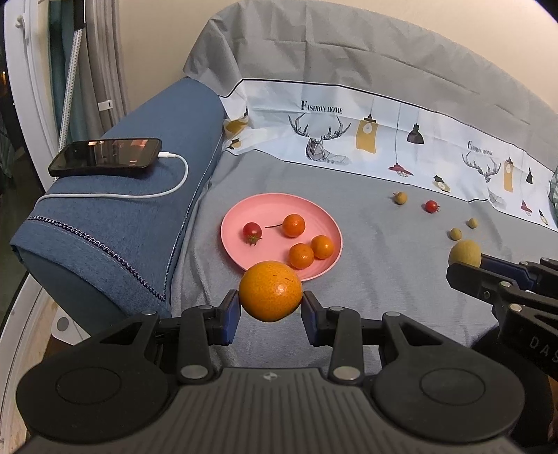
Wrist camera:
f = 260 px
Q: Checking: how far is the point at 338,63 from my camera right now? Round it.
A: 60 cm.
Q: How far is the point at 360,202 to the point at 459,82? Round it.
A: 62 cm.
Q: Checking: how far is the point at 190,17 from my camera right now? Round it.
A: 65 cm.
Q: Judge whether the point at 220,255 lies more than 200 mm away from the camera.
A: Yep.
